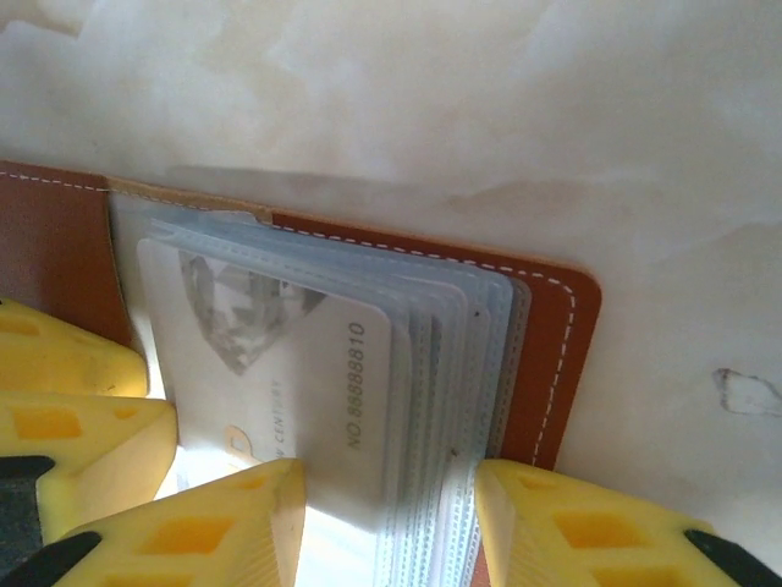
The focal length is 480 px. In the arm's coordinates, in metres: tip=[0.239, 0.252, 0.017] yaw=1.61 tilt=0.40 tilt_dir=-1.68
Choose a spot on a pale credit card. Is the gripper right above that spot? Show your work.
Pale credit card: pixel (307, 368)
Where the gripper would land: (394, 480)
Error right in the picture: about -0.013 m
Error up in the picture: about 0.026 m
Picture right, in the arm's axes = (cos(yaw), sin(yaw)) = (cos(1.61), sin(1.61)) = (-0.039, 0.999)
Picture up, in the arm's axes = (-sin(yaw), cos(yaw)) = (-0.999, -0.039)
Move = error right * picture right + error up * picture up = -0.013 * (-0.039, 0.999) + 0.026 * (-0.999, -0.039) = (-0.025, -0.014) m
Target = tip + move = (0.239, 0.252) + (-0.025, -0.014) = (0.214, 0.238) m
Distance to move = sqrt((-0.025)^2 + (-0.014)^2) = 0.029 m
Lined up (within 0.02 m)? 0.029 >= 0.02, so no
